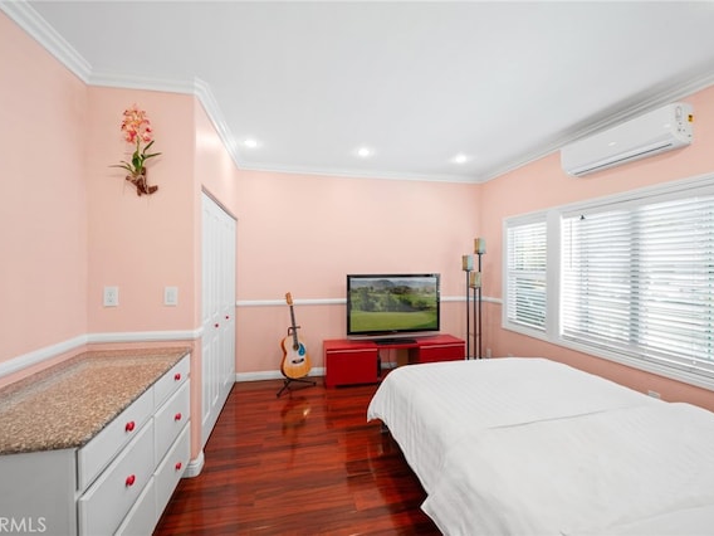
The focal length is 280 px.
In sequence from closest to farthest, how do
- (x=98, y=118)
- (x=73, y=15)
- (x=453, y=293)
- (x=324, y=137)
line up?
(x=73, y=15)
(x=98, y=118)
(x=324, y=137)
(x=453, y=293)

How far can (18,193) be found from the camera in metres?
1.29

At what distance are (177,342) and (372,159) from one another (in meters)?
2.76

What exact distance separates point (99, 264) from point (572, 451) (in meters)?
2.74

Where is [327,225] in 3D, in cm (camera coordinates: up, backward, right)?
(56, -372, -40)

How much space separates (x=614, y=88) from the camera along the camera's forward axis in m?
2.11

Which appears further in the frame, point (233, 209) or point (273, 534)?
point (233, 209)

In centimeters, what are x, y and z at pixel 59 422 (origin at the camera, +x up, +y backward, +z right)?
(-54, -97, -106)

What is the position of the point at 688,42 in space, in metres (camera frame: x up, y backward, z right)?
(1.29, -1.69, 1.88)

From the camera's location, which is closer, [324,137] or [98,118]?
[98,118]

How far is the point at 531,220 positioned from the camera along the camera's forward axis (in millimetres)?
3361

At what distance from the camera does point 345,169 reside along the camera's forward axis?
373 cm

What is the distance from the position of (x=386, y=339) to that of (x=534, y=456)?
2538mm

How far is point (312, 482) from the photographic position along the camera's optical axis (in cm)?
184

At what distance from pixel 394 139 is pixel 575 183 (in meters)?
1.82

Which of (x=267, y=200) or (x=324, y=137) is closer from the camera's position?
(x=324, y=137)

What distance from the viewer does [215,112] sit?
2.26 m

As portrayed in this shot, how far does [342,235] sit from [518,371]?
245 centimetres

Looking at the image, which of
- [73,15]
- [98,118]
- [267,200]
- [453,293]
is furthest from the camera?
[453,293]

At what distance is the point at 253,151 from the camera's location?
312 centimetres

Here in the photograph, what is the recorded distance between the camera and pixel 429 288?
379cm

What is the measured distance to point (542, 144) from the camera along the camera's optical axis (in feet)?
10.0

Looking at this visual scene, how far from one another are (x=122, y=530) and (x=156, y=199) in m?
1.71
